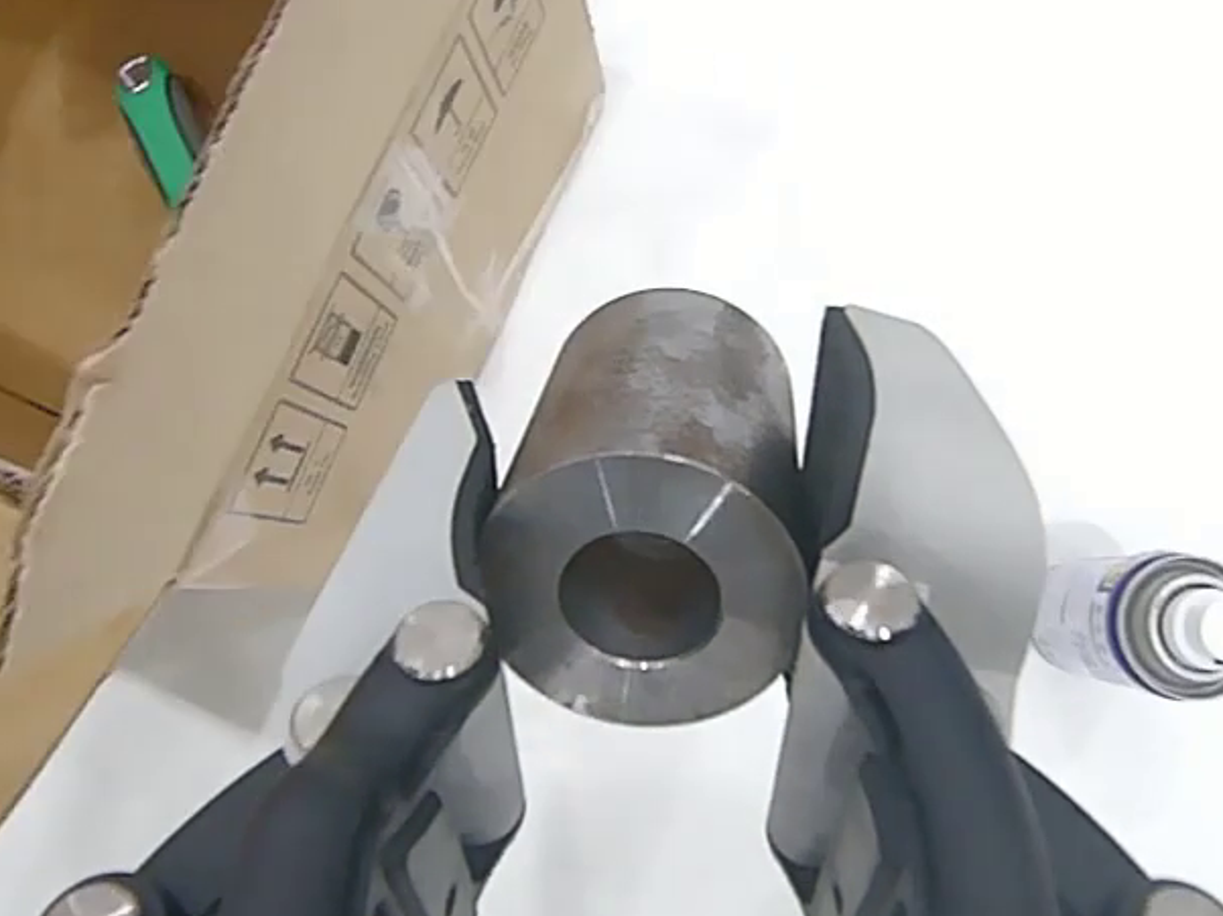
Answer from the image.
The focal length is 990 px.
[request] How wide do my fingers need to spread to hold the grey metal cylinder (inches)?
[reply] 1.4 inches
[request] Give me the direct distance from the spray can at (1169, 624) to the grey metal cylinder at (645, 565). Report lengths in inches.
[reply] 9.3 inches
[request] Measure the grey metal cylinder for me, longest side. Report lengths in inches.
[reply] 2.0 inches
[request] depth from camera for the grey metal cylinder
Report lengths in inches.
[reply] 4.4 inches
